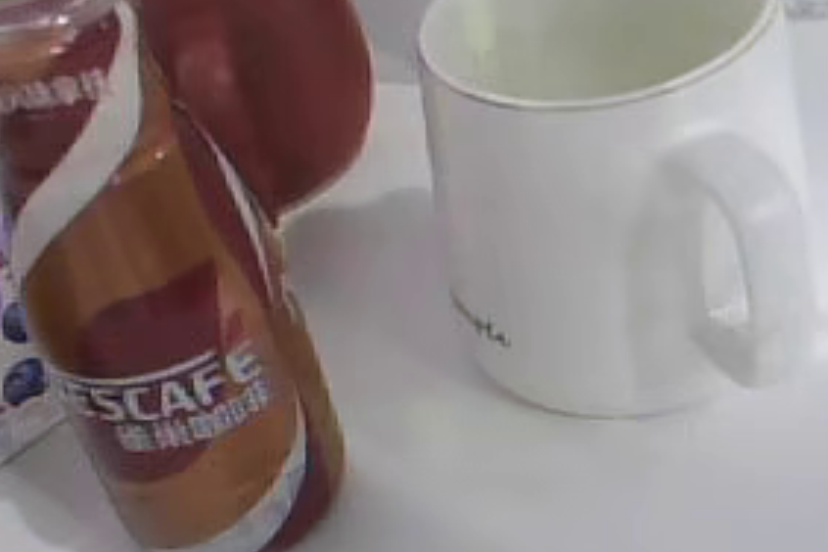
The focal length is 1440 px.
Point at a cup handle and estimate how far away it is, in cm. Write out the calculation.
Pixel: (732, 177)
Edges: (724, 133), (769, 381)
Apparent size = √((769 - 724)² + (381 - 133)²) = 252 px
Physical size ≈ 5.3 cm
Distance = focal length · physical size / apparent size = 1440 · 5.3 / 252 = 30.3 cm
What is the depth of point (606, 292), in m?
0.33
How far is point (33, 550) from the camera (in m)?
0.36
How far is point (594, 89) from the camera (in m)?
0.37
